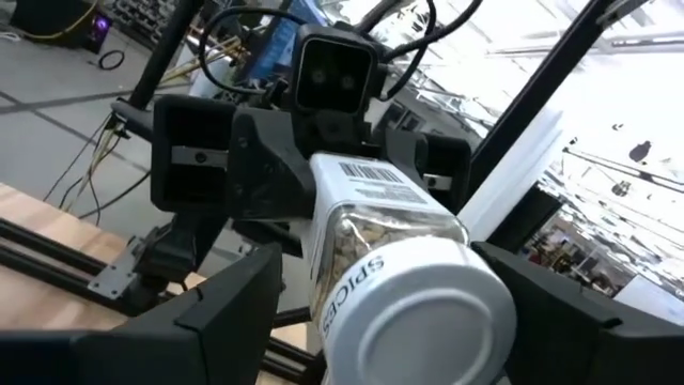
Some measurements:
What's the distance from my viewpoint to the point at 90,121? 285cm
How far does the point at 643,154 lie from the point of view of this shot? 389cm
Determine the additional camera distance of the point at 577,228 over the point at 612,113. 73cm
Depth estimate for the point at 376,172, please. 13cm
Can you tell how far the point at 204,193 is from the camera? 20cm
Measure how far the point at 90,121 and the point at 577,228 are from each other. 561cm
